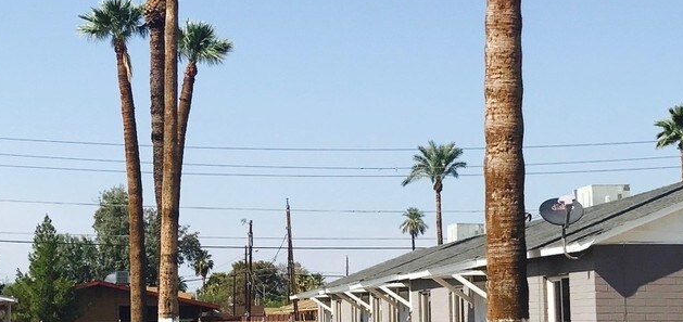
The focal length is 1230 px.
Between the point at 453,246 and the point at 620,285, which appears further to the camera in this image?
the point at 453,246

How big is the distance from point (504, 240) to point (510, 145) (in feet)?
4.70

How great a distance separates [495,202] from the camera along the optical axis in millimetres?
19025

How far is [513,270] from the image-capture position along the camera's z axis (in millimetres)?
18974

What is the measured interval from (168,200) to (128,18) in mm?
13689

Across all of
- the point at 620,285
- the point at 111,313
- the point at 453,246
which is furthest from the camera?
the point at 111,313

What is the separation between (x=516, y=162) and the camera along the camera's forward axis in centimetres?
1900

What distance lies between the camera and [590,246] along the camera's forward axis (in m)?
18.7

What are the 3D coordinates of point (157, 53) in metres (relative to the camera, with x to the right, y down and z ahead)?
(-5.22, -3.07, 34.79)

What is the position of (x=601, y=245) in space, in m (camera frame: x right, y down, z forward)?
(3.85, 1.27, 18.89)

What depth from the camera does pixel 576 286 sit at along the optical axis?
19.8 metres

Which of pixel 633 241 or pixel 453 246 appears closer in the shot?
pixel 633 241

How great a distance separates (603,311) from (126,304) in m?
38.2

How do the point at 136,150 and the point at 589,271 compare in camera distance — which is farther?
the point at 136,150

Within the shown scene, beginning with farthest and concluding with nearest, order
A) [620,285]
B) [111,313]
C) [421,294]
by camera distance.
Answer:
[111,313]
[421,294]
[620,285]

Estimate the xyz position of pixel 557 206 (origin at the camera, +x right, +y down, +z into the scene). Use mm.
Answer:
(3348, 715, 19681)

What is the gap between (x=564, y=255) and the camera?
784 inches

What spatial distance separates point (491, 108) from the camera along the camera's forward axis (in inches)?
755

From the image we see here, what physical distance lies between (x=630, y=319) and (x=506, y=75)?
4.11 m

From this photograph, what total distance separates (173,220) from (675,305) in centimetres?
1307

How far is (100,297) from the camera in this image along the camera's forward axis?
53944 millimetres

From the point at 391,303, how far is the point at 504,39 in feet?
51.2

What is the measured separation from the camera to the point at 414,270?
30.6 m
